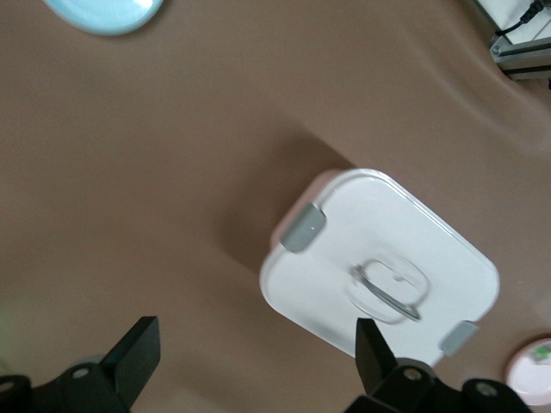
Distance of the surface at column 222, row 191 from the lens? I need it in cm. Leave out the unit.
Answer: 56
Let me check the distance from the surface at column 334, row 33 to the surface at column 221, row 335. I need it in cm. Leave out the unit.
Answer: 57
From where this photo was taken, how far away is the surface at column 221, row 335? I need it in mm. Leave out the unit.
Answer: 645
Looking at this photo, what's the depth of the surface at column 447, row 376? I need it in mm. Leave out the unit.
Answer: 745
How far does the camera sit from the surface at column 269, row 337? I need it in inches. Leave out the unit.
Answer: 26
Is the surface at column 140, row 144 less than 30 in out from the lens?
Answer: yes
